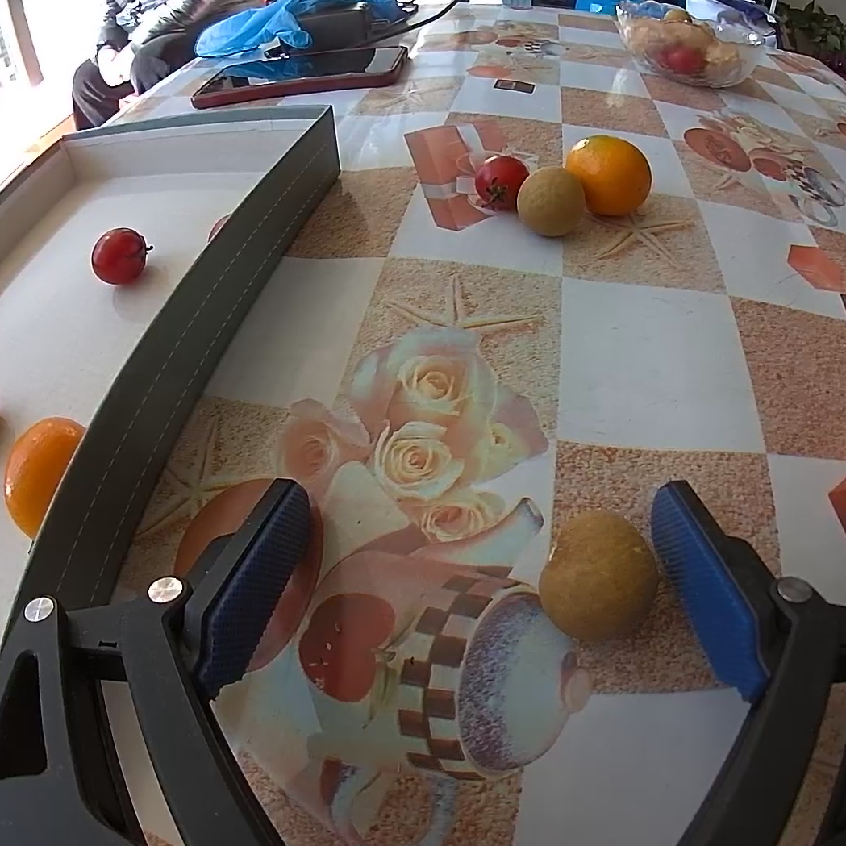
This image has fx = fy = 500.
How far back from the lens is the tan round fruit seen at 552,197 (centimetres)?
17.0 cm.

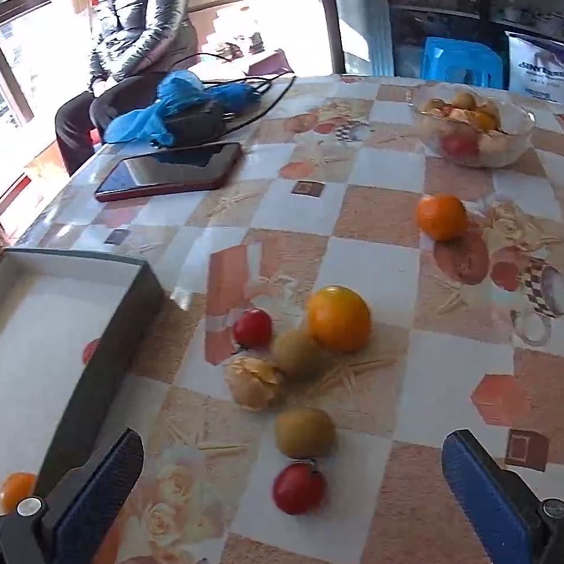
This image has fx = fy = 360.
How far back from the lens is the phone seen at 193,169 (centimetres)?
32.1 cm.

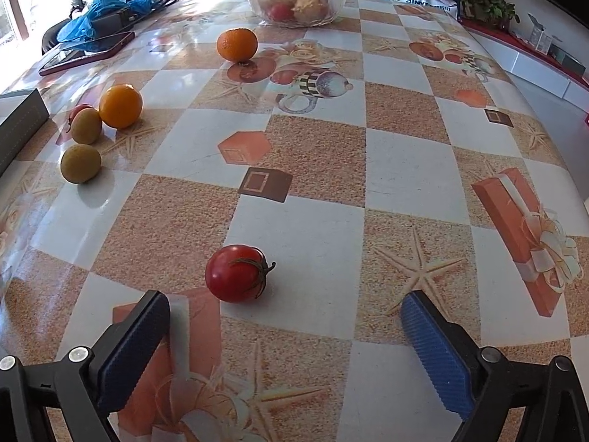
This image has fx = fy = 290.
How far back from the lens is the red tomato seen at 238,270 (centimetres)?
10.3 cm.

